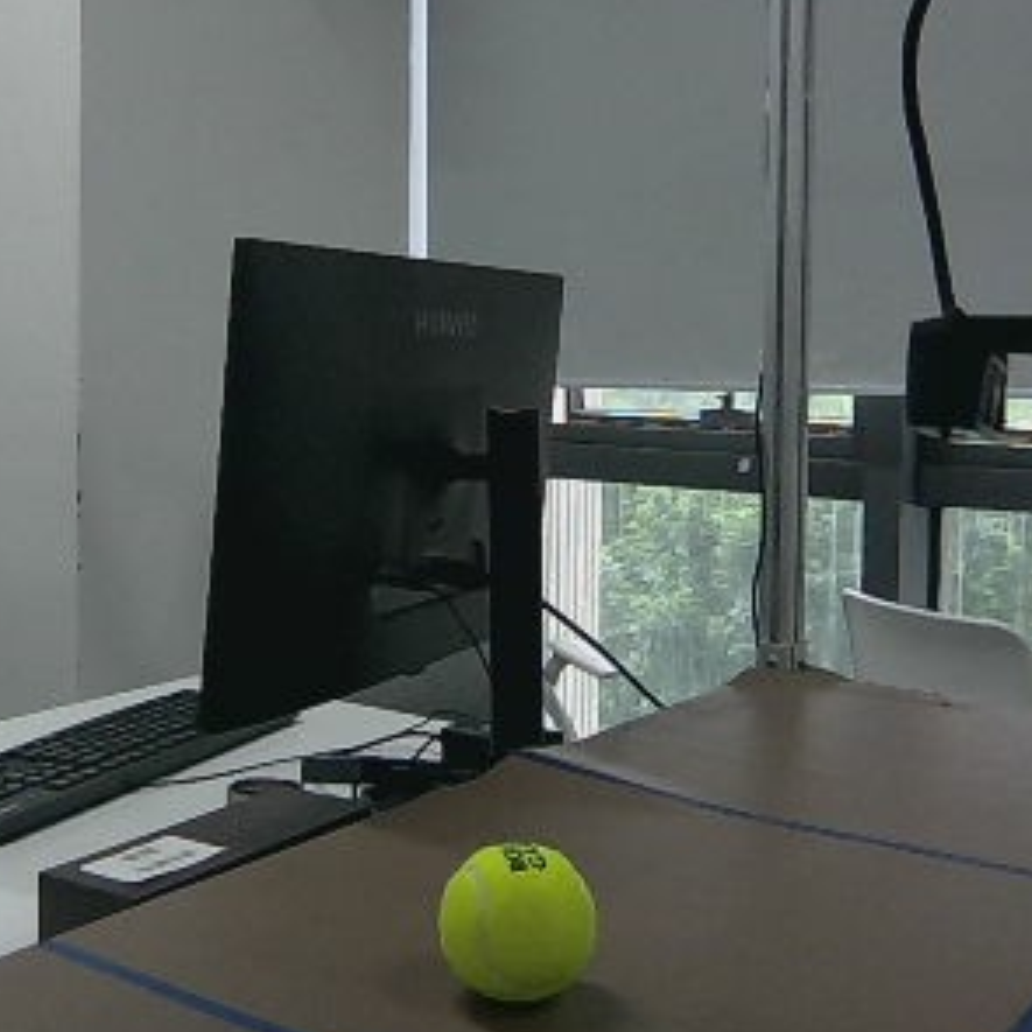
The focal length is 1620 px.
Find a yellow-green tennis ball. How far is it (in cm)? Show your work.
Location: (512, 904)
Edges: (517, 844), (517, 1002)
Apparent size = 1002 − 844 = 158 px
True size ≈ 6.4 cm
Distance = focal length × true size ÷ apparent size = 1620 × 6.4 ÷ 158 = 65.6 cm
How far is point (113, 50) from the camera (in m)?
2.456
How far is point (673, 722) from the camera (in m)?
1.193
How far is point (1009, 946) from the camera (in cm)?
77.3
